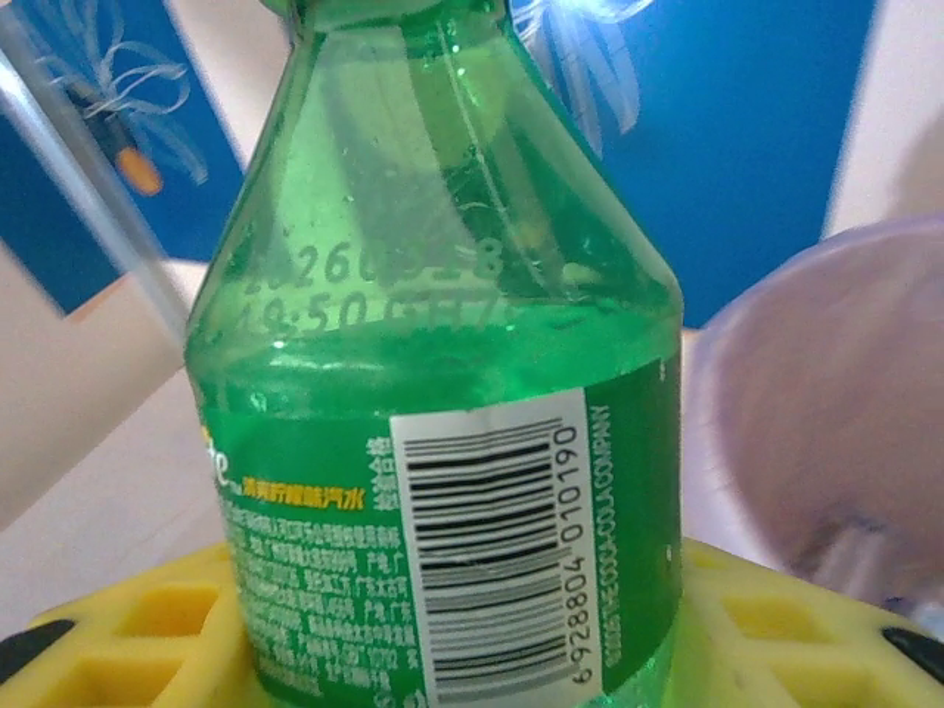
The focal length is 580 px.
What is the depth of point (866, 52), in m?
0.32
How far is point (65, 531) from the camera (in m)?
0.64
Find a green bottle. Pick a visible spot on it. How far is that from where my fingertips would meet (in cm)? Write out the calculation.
Where the fingertips would meet: pixel (477, 561), depth ≈ 9.4 cm
Green bottle: pixel (437, 317), depth ≈ 5.2 cm
Forward = object depth - fingertip depth = 5.2 - 9.4 = -4.2 cm
Right of the fingertips ≈ -0.4 cm
Down from the fingertips ≈ -3.7 cm
Straight-line distance = √(forward² + right² + down²) = √((-4.2)² + (-0.4)² + (-3.7)²) = 5.6 cm
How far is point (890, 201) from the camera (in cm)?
36.0
